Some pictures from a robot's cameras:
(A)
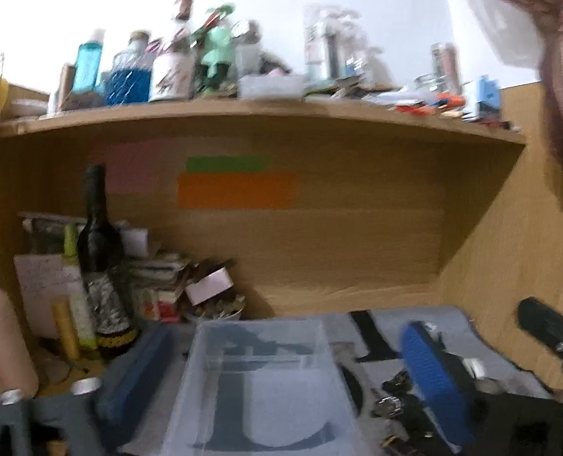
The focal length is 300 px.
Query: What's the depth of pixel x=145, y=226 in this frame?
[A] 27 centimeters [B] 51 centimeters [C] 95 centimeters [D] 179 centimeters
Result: [B] 51 centimeters
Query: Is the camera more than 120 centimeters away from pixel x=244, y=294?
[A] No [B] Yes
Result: [A] No
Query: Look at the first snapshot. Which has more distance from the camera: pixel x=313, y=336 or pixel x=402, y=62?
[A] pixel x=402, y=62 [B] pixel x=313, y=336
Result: [A] pixel x=402, y=62
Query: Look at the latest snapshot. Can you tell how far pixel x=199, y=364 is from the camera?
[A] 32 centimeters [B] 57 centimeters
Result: [A] 32 centimeters
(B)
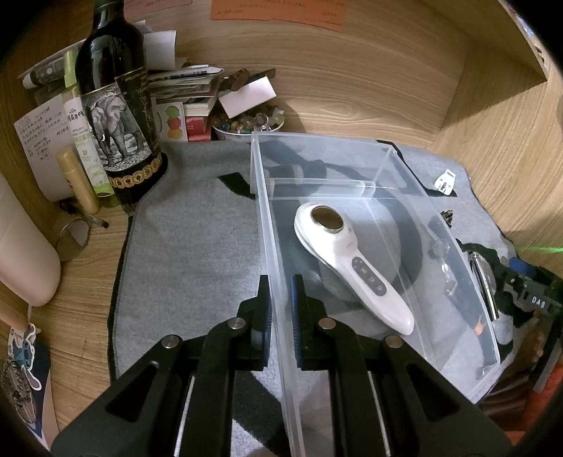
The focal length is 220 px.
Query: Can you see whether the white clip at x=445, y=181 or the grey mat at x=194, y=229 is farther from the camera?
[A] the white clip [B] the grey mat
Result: [A] the white clip
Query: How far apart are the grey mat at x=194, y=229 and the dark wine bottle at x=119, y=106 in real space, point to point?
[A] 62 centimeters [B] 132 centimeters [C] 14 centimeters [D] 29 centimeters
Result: [C] 14 centimeters
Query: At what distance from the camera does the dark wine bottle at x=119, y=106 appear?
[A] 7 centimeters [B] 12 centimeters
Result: [B] 12 centimeters
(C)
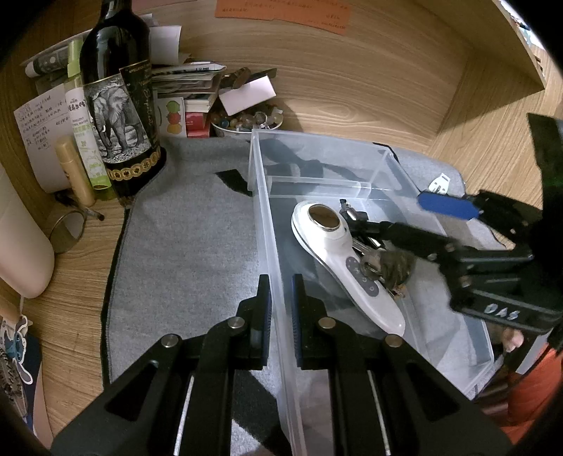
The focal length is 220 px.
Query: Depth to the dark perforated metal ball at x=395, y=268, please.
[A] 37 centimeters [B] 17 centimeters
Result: [B] 17 centimeters
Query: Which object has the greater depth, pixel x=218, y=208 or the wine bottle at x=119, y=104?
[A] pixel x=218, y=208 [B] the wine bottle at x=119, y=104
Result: [A] pixel x=218, y=208
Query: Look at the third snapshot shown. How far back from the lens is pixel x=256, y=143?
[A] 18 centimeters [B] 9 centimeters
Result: [A] 18 centimeters
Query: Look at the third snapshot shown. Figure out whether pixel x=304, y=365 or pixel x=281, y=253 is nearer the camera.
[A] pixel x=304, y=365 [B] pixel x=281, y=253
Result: [A] pixel x=304, y=365
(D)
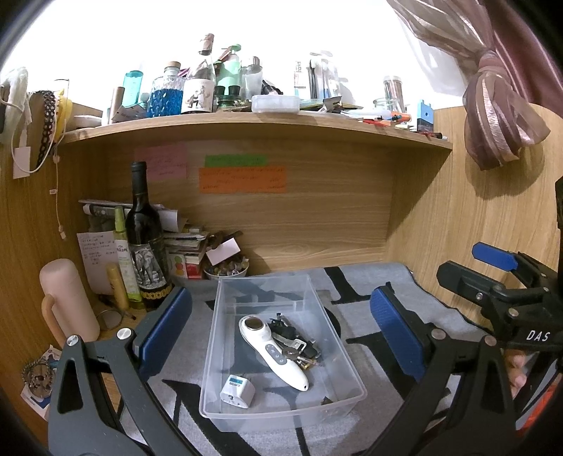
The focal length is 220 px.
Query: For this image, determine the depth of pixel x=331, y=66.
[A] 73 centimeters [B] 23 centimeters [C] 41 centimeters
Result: [C] 41 centimeters
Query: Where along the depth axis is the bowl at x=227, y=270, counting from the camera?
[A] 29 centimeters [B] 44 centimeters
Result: [B] 44 centimeters
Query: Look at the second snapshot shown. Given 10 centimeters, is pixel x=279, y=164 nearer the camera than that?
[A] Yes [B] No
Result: [B] No
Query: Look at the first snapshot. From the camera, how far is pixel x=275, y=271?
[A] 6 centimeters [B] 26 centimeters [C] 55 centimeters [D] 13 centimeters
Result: [C] 55 centimeters
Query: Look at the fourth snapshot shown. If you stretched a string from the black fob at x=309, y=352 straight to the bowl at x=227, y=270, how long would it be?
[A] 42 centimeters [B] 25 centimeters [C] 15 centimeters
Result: [B] 25 centimeters
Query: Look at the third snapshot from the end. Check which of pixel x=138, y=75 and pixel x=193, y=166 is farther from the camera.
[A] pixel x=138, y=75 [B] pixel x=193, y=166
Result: [B] pixel x=193, y=166
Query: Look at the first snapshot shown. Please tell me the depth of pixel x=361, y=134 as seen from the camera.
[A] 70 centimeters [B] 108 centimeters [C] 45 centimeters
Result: [C] 45 centimeters
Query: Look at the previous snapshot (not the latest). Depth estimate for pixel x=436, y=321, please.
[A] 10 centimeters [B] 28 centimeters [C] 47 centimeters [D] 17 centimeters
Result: [D] 17 centimeters
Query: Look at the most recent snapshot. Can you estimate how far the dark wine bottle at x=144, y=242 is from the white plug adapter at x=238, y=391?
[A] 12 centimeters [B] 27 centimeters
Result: [B] 27 centimeters
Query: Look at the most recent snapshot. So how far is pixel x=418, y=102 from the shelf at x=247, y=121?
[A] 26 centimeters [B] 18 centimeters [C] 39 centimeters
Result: [C] 39 centimeters
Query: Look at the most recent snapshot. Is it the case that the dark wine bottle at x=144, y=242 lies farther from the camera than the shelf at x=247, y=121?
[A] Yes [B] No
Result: [A] Yes
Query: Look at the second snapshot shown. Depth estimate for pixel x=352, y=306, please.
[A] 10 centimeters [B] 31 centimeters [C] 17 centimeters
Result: [C] 17 centimeters
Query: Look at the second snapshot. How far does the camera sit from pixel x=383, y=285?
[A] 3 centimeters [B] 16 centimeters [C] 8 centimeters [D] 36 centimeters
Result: [B] 16 centimeters
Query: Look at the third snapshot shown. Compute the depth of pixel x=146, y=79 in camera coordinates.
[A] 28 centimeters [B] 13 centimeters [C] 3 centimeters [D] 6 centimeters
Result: [B] 13 centimeters
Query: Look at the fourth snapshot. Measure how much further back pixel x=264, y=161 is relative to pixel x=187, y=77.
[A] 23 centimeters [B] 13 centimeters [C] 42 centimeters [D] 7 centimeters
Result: [A] 23 centimeters
